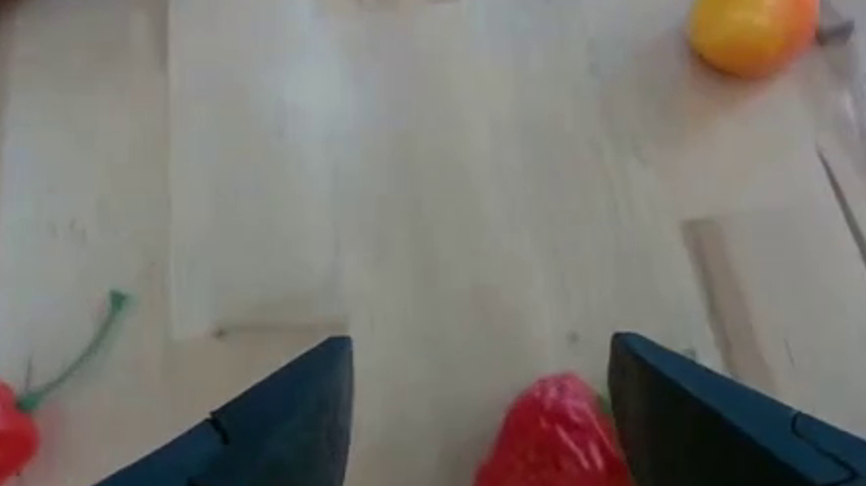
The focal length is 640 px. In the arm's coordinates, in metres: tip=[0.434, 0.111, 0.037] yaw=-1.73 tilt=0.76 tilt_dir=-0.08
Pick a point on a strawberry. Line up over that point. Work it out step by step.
Strawberry: at (557, 455)
Going straight down, the gripper lands at: (495, 409)
Gap right in the image ~ 0.012 m
Gap up in the image ~ -0.012 m
Image right, in the arm's axes = (cos(yaw), sin(yaw)) = (cos(-1.73), sin(-1.73)) = (-0.159, -0.987)
Image up, in the arm's axes = (-sin(yaw), cos(yaw)) = (0.987, -0.159)
Move = gap right * image right + gap up * image up = 0.012 * (-0.159, -0.987) + (-0.012) * (0.987, -0.159) = (-0.014, -0.010) m
New position = tip + move = (0.434, 0.111) + (-0.014, -0.010) = (0.420, 0.101) m
Distance to move = sqrt((-0.014)**2 + (-0.010)**2) = 0.017 m
Lined up before moving (within 0.02 m)? 0.017 < 0.02, so yes
